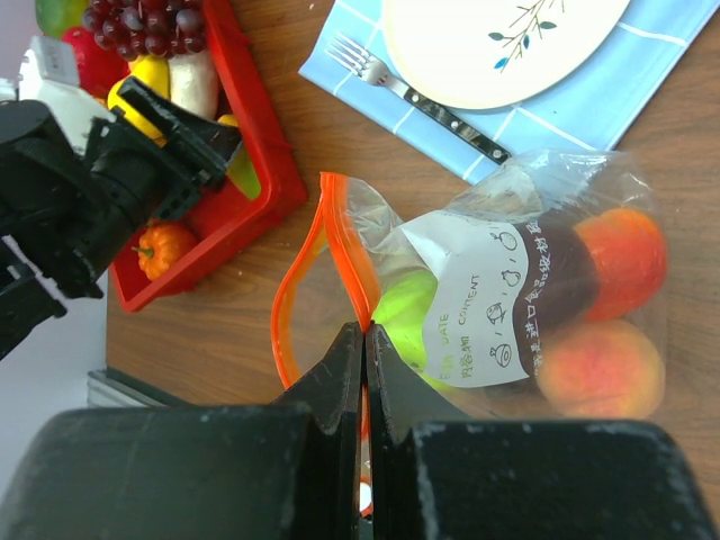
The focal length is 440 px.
I need the actual distance from the white label at (495,305) to the red apple at (618,252), not the on-screen one. Answer in a sentence. Answer: The real-world distance between the white label at (495,305) and the red apple at (618,252) is approximately 0.108 m.
Measured from the camera, is the surface at (181,388) farther than the fork at (416,97)? Answer: Yes
I'm checking: the white label at (495,305) further than 0.08 m from the camera? Answer: Yes
Tell me which of the red apple at (618,252) and the surface at (342,132) is more distant from the lens. Answer in a sentence. Answer: Comparing the surface at (342,132) and the red apple at (618,252), the more distant object is the surface at (342,132).
What is the distance between the camera and the surface at (178,376)? Tell me briefly. Answer: The surface at (178,376) is at a depth of 0.622 m.
How far off is the surface at (116,379) from whoever took this picture? Answer in a sentence. Answer: The distance between the lens and the surface at (116,379) is 0.714 m.
The surface at (614,18) — depth? Tell me briefly. Answer: The surface at (614,18) sits 0.310 m from the camera.
